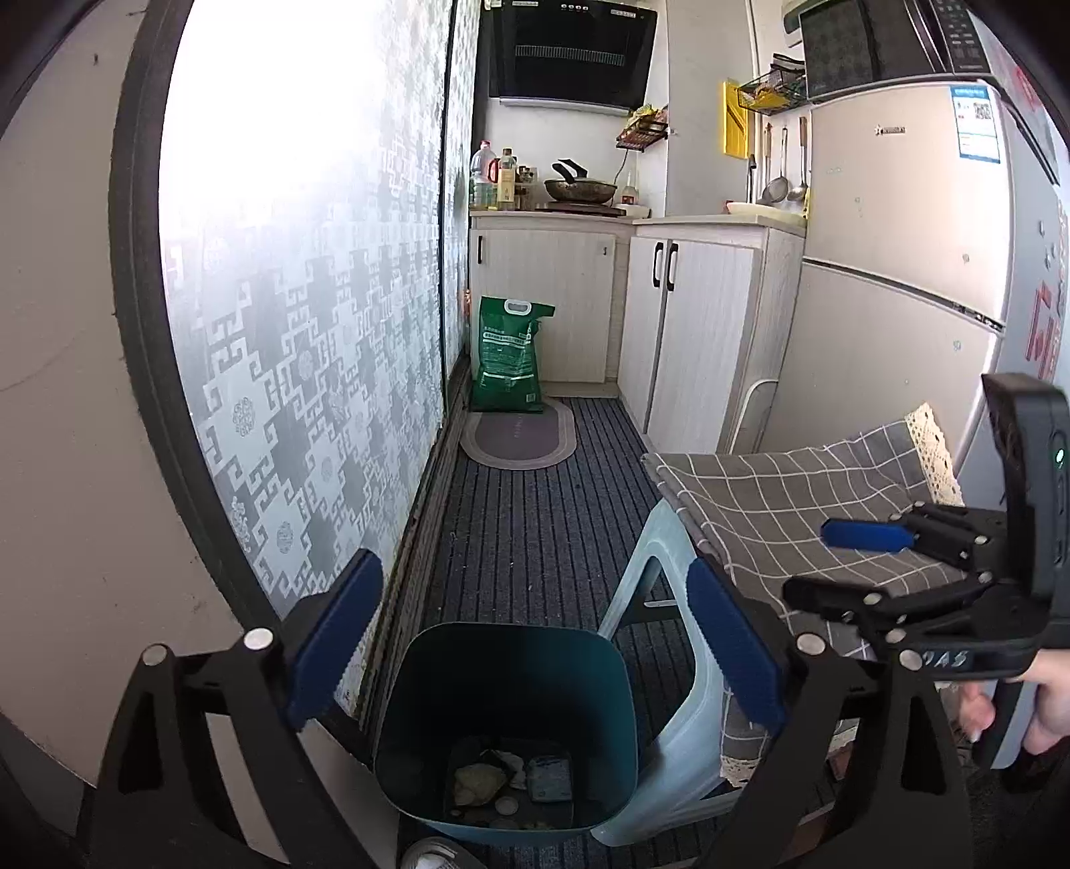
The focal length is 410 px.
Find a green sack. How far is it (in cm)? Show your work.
Pixel: (507, 378)
Endpoints: (506, 410), (517, 300)
Span in the image = √((517 − 506)² + (410 − 300)²) = 111 px
Real span ≈ 40.7 cm
Depth = focal length × real span / span in the image = 410 × 40.7 / 111 = 150.3 cm
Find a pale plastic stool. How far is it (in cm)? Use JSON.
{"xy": [681, 761], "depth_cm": 25.7}
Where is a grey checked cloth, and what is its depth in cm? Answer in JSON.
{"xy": [752, 511], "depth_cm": 31.2}
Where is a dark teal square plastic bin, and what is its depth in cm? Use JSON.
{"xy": [559, 686], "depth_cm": 43.2}
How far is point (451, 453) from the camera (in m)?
1.159
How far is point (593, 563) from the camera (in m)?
0.861
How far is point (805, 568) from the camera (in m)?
0.247
